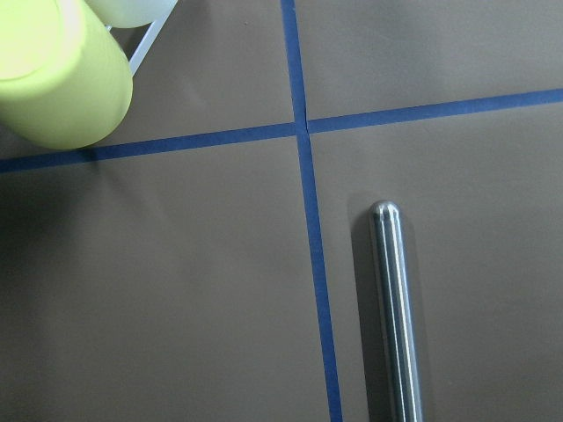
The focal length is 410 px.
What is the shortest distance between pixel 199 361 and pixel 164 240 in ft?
0.324

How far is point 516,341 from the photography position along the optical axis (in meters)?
0.315

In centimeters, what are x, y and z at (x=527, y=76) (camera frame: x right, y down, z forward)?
(17.8, -10.0, 29.5)

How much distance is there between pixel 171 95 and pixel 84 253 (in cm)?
13.7

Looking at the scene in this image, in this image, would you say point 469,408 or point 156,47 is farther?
point 469,408

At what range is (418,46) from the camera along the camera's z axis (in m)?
0.294

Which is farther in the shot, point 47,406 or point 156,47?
point 47,406

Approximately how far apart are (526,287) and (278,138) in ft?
0.721

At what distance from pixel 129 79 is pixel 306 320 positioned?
0.680 feet

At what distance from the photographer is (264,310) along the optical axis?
314mm

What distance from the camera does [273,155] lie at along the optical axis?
0.303m

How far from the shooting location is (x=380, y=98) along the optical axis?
0.298 meters

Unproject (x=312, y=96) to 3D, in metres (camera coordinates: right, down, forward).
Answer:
(0.022, -0.085, 0.298)

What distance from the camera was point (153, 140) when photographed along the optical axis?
0.993ft

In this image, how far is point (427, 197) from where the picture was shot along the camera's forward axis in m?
0.305

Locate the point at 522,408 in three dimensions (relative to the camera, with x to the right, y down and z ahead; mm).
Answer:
(189, 154, 321)

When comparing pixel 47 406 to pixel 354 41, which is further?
pixel 47 406

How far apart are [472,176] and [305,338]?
0.176 meters

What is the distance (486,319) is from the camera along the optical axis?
314 mm

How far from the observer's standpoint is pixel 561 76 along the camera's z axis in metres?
0.295

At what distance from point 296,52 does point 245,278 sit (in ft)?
0.561
